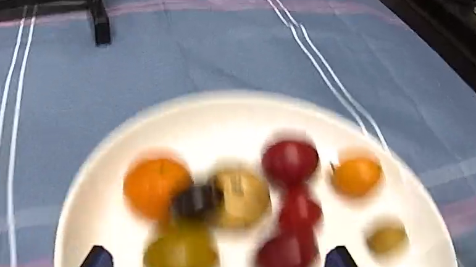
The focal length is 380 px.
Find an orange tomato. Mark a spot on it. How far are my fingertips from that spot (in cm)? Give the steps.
Where the fingertips would meet: at (215, 251), depth ≈ 13.1 cm
Orange tomato: at (157, 179), depth ≈ 22.2 cm
Ahead = object depth - fingertip depth = 22.2 - 13.1 = 9.1 cm
Right of the fingertips ≈ -3.5 cm
Down from the fingertips ≈ -1.9 cm
Straight-line distance = sqrt(ahead^2 + right^2 + down^2) = sqrt(9.1^2 + (-3.5)^2 + (-1.9)^2) = 9.9 cm
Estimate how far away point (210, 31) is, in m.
0.402
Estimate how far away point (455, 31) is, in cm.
92.7
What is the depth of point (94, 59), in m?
0.360
